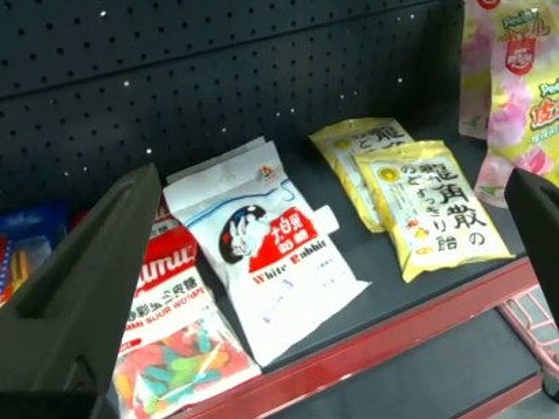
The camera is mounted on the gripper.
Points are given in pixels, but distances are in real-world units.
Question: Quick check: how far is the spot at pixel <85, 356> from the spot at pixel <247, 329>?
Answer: My estimate is 0.364 m.

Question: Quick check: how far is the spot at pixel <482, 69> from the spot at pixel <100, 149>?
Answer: My estimate is 0.489 m.

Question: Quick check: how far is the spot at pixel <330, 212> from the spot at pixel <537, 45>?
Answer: My estimate is 0.281 m.

